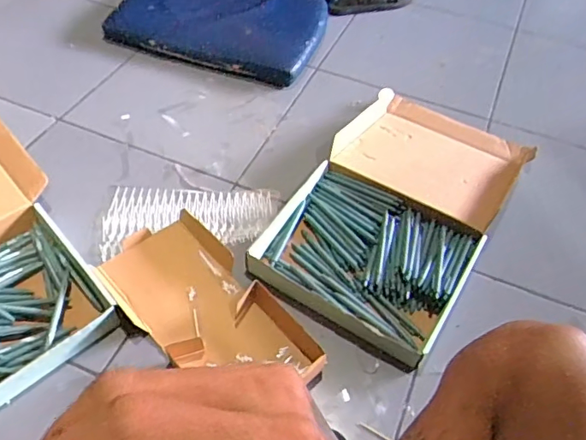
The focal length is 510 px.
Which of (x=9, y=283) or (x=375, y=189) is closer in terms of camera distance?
(x=9, y=283)

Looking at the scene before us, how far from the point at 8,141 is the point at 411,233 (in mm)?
694

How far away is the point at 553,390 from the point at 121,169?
2.548 ft

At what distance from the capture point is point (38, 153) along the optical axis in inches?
36.99

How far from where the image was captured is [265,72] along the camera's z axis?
1.095 m

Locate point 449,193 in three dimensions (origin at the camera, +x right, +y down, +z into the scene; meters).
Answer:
(0.293, -0.049, 0.950)

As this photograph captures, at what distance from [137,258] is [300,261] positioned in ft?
0.840

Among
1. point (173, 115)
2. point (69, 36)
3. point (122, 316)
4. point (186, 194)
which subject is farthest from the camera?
point (69, 36)

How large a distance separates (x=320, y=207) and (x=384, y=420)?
1.167 feet

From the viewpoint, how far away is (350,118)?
0.985m

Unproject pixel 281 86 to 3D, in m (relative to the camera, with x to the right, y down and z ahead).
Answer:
(-0.026, -0.287, 1.085)

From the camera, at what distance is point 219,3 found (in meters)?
1.157

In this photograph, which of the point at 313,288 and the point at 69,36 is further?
the point at 69,36

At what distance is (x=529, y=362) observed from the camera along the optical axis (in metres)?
0.431

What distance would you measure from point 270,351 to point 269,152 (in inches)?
15.49

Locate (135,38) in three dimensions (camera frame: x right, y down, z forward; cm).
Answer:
(-35.0, -40.5, 112.8)

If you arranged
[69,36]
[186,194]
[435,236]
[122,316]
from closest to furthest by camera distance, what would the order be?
[122,316] → [435,236] → [186,194] → [69,36]

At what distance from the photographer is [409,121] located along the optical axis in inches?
39.19

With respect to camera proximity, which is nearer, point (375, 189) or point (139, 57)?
point (375, 189)

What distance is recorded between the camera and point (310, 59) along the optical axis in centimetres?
111.7

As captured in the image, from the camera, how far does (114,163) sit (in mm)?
943

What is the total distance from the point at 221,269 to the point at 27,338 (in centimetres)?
28.7

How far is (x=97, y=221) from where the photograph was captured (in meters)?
0.861
